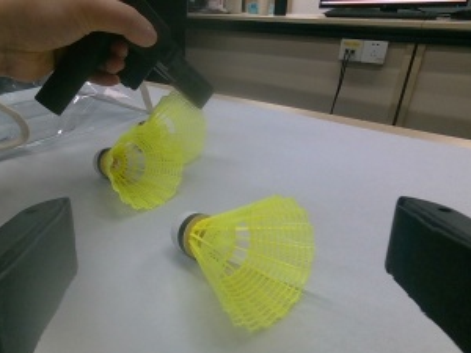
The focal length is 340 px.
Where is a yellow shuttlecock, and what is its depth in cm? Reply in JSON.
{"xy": [248, 243], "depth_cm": 21.6}
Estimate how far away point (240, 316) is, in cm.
16.7
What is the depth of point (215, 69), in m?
1.825
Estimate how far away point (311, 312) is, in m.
0.175
